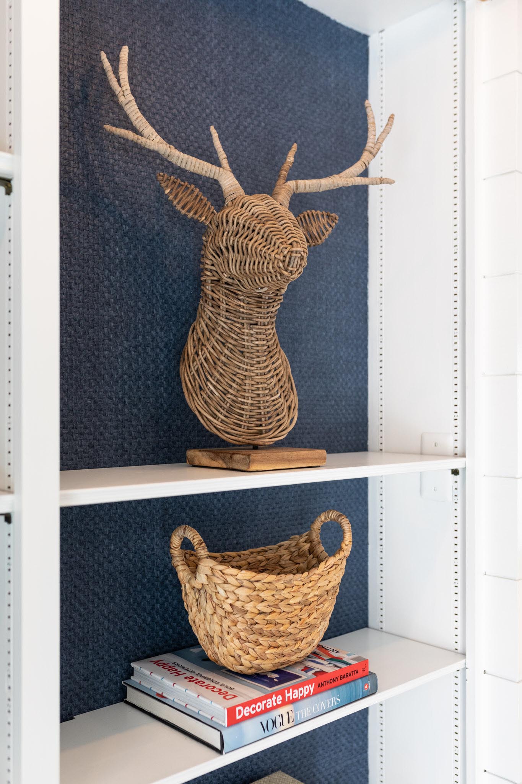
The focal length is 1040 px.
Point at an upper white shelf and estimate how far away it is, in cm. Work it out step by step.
Position in the image: (232, 480)
Endpoints: (60, 489), (464, 458)
Span in the image = √((464 − 60)² + (489 − 458)²) = 405 px
Physical span ≈ 61.5 cm
Distance = focal length × physical span / span in the image = 1040 × 61.5 / 405 = 157.9 cm
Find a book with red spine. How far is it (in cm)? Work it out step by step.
Position in the image: (245, 689)
Endpoints: (137, 682), (367, 673)
Span in the image = √((367 − 137)² + (682 − 673)²) = 230 px
Physical span ≈ 37.3 cm
Distance = focal length × physical span / span in the image = 1040 × 37.3 / 230 = 168.7 cm
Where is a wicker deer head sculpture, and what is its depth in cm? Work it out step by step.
Position in the image: (242, 278)
Endpoints: (126, 46), (254, 445)
Span in the image = √((254 − 126)² + (445 − 46)²) = 419 px
Physical span ≈ 69.1 cm
Distance = focal length × physical span / span in the image = 1040 × 69.1 / 419 = 171.5 cm
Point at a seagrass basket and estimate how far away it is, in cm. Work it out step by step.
Position in the image: (261, 596)
Endpoints: (189, 613), (341, 575)
Span in the image = √((341 − 189)² + (613 − 575)²) = 157 px
Physical span ≈ 25.1 cm
Distance = focal length × physical span / span in the image = 1040 × 25.1 / 157 = 166.3 cm
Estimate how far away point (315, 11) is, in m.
2.135
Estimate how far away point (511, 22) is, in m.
1.931
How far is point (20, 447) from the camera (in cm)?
133.9
